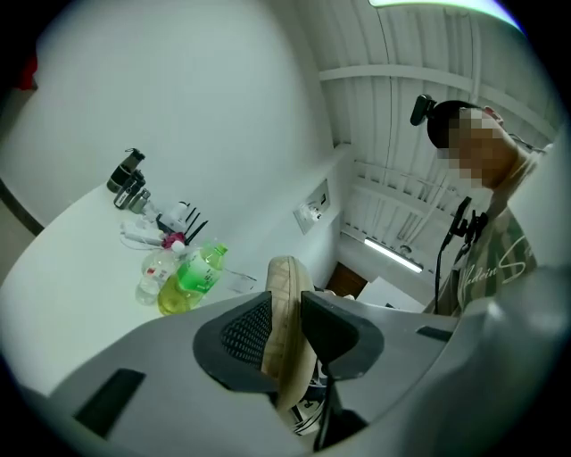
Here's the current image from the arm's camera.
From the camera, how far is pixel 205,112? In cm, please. Maybe 64.0 centimetres.
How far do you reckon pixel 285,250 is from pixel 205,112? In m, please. 1.459 metres
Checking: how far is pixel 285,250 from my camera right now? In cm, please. Depth: 155.8 centimetres.
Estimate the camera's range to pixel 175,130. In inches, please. Looks like 22.9 inches.
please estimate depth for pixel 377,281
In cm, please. About 353.9 centimetres.
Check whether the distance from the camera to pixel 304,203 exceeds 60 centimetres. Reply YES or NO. YES.
